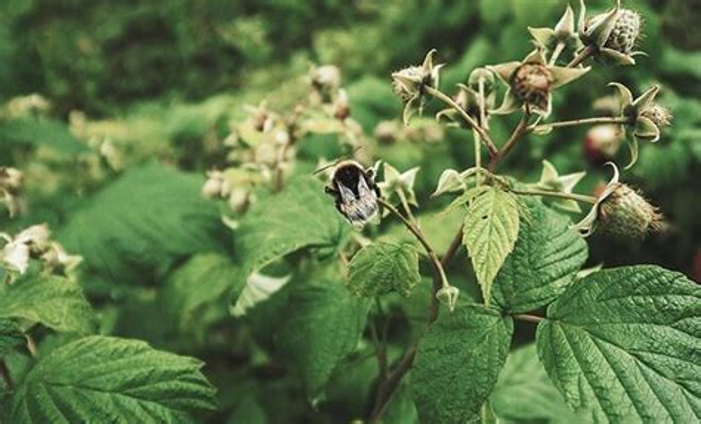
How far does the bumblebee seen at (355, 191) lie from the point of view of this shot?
274 mm.
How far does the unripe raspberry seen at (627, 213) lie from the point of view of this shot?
273 mm.
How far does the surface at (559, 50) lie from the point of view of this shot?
275 mm.
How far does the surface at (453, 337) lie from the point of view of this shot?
277 mm.
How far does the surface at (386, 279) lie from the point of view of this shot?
281 mm.
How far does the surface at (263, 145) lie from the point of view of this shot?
364 mm.
